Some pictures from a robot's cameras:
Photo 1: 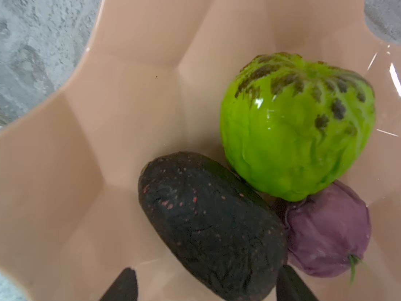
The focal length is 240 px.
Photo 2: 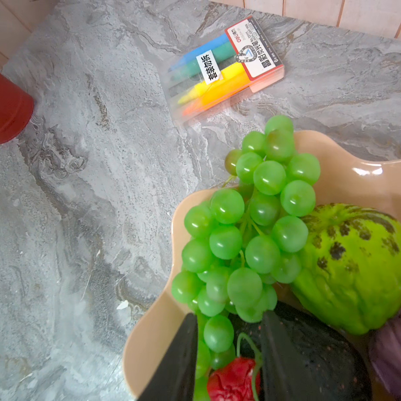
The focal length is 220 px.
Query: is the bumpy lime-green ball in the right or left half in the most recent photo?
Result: right
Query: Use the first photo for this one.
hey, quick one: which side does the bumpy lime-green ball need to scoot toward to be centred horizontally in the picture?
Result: left
